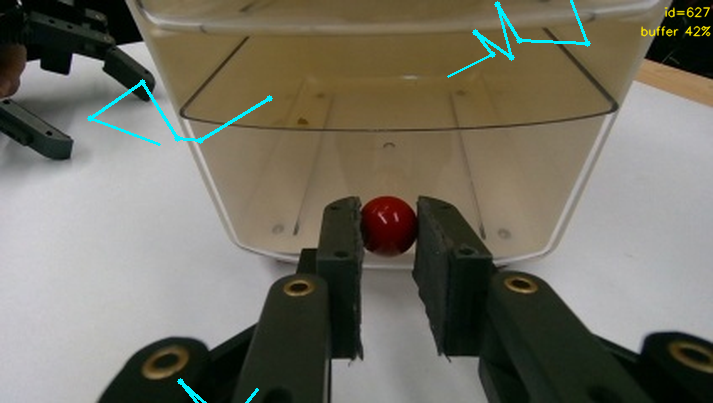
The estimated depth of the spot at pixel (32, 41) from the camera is 26.0 centimetres.
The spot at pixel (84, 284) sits 16.9 centimetres from the camera.
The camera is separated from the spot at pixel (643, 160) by 21.7 centimetres.
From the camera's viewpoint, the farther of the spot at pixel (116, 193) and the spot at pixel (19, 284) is the spot at pixel (116, 193).
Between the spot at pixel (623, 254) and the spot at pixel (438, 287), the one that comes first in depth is the spot at pixel (438, 287).
